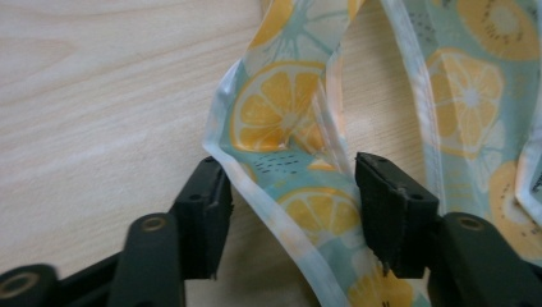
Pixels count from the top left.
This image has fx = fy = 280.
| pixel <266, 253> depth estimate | 11.7 centimeters |
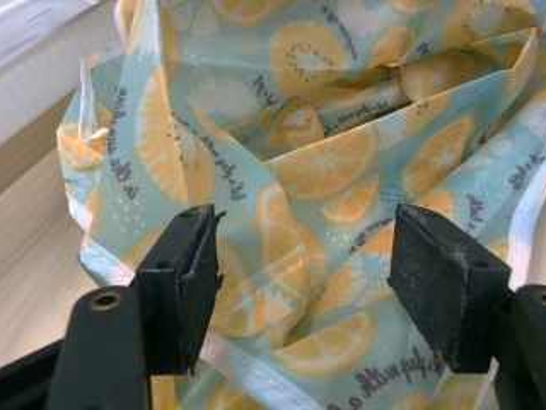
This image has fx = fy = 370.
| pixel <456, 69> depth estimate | 20.8 centimeters |
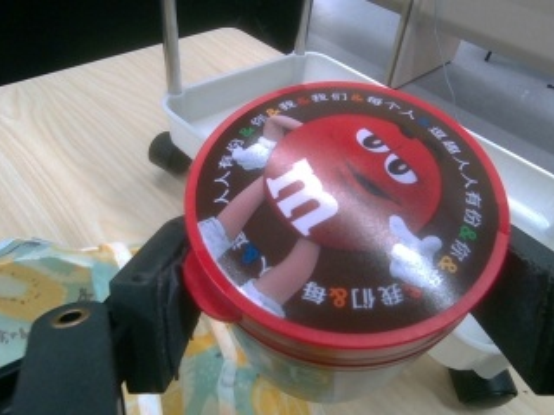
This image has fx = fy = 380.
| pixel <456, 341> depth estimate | 19.8 centimeters |
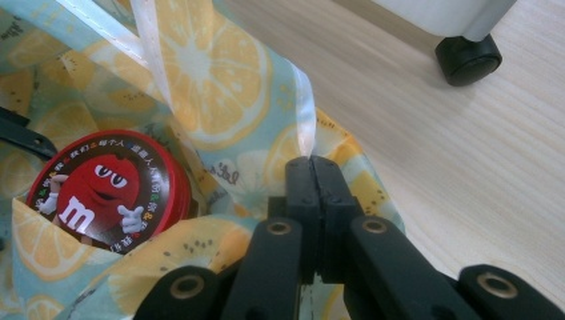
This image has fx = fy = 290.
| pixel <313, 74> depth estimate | 22.9 centimeters |
